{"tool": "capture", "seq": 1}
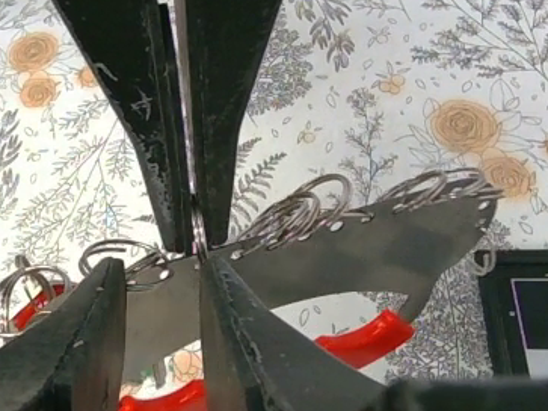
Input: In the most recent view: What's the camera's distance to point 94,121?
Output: 431 millimetres
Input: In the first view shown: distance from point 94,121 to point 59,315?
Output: 349 millimetres
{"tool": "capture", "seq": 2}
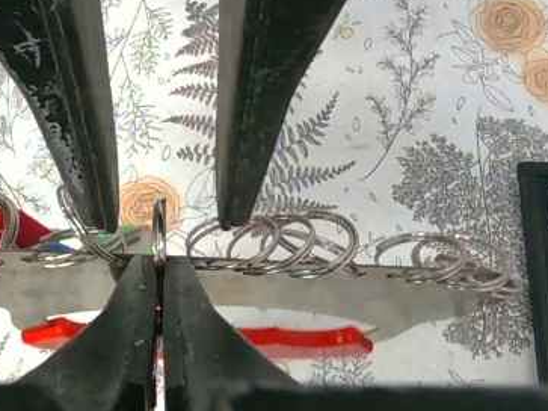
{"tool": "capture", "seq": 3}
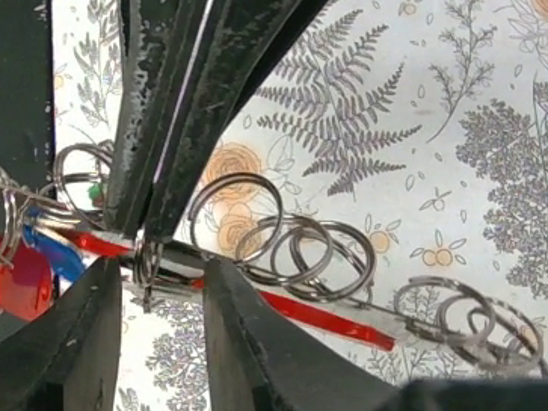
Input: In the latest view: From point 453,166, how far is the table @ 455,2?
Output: 112 millimetres
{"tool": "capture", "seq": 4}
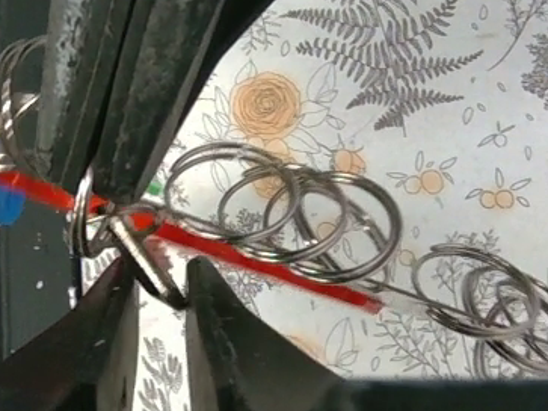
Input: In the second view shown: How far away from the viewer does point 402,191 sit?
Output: 372 millimetres
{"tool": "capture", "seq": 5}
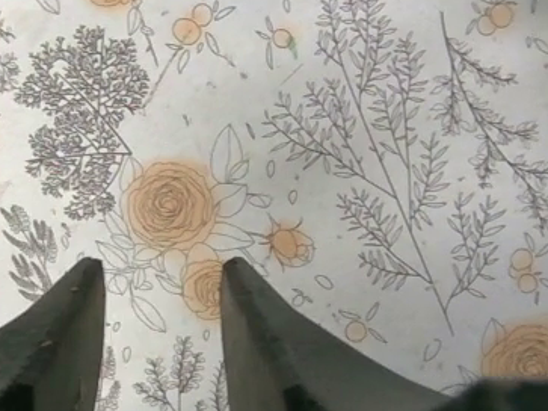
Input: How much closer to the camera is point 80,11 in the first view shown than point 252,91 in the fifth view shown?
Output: 180 millimetres
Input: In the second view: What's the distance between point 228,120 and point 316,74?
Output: 283 millimetres
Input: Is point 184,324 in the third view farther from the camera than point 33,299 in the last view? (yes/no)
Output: yes
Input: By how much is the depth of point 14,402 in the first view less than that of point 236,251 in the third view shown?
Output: 333 millimetres
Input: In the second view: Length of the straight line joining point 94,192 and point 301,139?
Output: 262 millimetres
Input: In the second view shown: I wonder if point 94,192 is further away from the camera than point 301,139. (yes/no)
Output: no
